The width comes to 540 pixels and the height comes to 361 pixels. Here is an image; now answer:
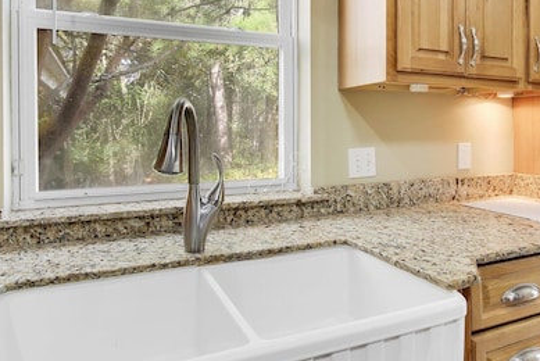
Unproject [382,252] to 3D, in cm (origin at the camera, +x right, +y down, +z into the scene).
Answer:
(30, 19, 115)

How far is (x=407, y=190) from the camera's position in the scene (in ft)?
5.79

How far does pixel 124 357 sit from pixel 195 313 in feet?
0.59

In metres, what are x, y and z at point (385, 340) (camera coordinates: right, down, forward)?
(0.21, 0.29, 0.81)

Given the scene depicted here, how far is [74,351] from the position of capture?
109cm

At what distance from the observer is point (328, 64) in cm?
161

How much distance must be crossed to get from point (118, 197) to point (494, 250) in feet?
3.73

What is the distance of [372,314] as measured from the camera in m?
1.17

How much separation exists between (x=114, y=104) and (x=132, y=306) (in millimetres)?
666

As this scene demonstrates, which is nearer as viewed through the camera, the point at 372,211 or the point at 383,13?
the point at 383,13

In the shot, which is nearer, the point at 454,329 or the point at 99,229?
the point at 454,329

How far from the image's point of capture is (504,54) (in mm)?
1500

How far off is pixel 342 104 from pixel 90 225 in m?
0.94

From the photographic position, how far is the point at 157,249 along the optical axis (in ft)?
4.12

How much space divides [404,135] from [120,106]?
1.08m

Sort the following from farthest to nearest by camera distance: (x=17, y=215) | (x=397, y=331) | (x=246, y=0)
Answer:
1. (x=246, y=0)
2. (x=17, y=215)
3. (x=397, y=331)

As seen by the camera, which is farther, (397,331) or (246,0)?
(246,0)

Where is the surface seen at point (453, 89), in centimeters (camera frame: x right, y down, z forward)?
(74, -37, 168)

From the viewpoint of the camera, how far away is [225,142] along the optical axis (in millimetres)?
1611

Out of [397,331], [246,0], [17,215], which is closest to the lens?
[397,331]

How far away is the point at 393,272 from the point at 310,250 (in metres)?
0.26

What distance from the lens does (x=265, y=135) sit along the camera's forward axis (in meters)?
1.67

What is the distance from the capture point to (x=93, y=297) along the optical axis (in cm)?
109
